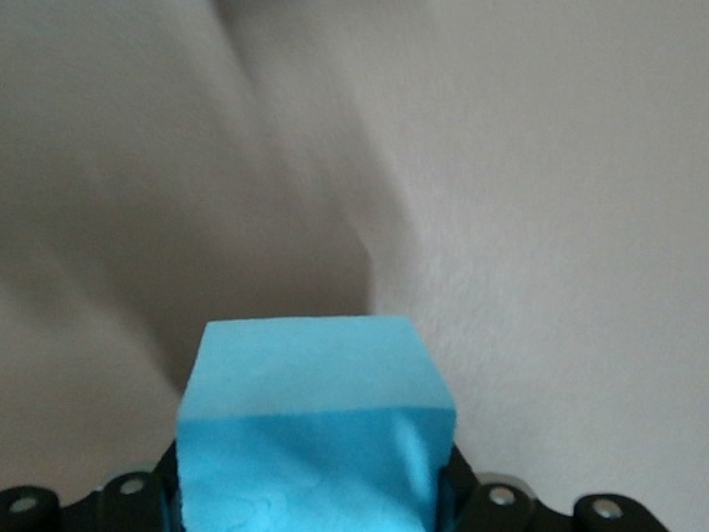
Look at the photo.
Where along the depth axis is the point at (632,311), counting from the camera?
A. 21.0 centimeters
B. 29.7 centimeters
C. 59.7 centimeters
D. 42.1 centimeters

A. 21.0 centimeters

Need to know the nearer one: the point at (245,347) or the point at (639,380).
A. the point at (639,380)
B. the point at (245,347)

B. the point at (245,347)

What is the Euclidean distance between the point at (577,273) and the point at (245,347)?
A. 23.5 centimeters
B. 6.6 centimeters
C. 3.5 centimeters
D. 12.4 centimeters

D. 12.4 centimeters

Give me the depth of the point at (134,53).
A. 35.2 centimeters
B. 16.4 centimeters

B. 16.4 centimeters

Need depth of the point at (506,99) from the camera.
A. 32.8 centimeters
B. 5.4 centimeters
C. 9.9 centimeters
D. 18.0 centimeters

D. 18.0 centimeters

